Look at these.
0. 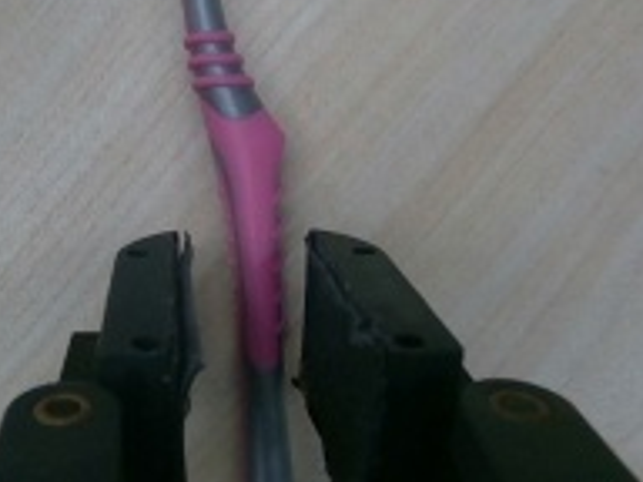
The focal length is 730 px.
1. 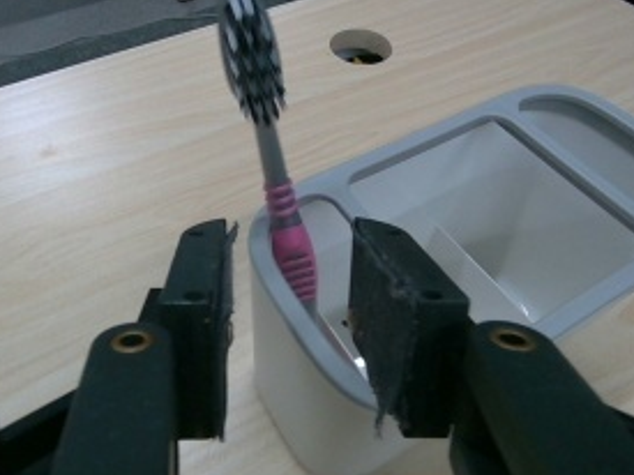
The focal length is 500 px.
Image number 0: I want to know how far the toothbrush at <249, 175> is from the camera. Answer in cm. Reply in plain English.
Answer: Somewhere near 11.4 cm.
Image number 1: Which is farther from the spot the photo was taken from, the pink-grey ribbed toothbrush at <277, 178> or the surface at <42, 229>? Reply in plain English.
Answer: It's the surface at <42, 229>.
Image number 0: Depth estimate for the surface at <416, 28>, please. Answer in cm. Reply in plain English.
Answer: 12.3 cm.
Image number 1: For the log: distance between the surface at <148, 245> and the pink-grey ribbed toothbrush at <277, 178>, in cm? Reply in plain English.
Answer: Just about 16.4 cm.
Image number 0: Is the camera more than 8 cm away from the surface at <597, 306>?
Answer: yes
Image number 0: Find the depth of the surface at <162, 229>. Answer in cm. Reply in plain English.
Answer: 11.8 cm, roughly.
